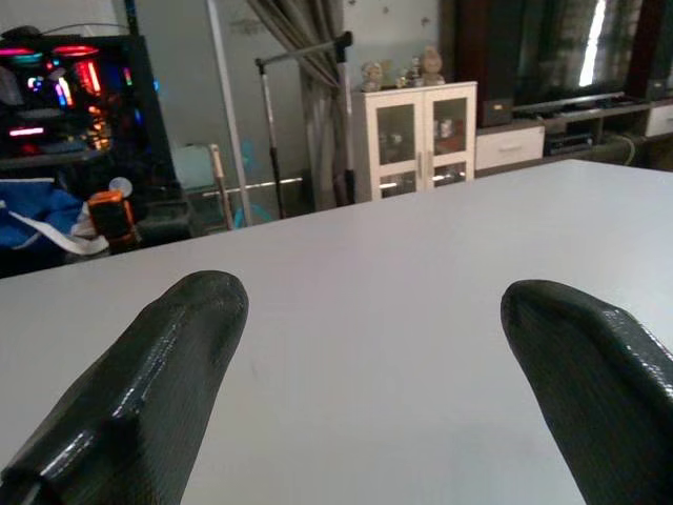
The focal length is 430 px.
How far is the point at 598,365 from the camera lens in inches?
2.73

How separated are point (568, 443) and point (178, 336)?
75mm

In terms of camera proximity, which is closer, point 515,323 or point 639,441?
point 639,441

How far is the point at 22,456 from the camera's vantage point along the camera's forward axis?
2.10 inches

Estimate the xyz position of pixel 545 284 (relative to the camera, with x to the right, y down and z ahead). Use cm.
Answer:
(4.4, 0.7, 9.2)

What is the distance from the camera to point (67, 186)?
0.894 metres

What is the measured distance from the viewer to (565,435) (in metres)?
0.082

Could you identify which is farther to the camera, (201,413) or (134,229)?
(134,229)

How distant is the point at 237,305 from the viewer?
3.80 inches

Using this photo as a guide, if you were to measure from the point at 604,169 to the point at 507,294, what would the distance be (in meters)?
0.967

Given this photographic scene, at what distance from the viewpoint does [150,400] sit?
6.1 cm

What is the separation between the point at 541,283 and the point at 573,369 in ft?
0.073

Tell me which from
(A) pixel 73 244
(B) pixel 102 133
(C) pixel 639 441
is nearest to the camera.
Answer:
(C) pixel 639 441

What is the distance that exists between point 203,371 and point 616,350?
0.071m

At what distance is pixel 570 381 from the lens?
0.078 meters

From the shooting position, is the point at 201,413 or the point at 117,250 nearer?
the point at 201,413

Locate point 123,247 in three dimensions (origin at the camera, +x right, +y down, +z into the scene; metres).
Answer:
(-0.390, -0.006, 0.760)

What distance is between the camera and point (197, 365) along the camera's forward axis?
0.252ft

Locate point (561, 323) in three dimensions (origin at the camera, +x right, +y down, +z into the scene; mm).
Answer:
(41, 14, 80)

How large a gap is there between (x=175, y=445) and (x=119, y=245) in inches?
30.78

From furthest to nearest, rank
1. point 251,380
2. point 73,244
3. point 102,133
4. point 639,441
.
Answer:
point 102,133 > point 73,244 > point 251,380 > point 639,441

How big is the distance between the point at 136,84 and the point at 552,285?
120.7 centimetres

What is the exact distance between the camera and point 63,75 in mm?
1042
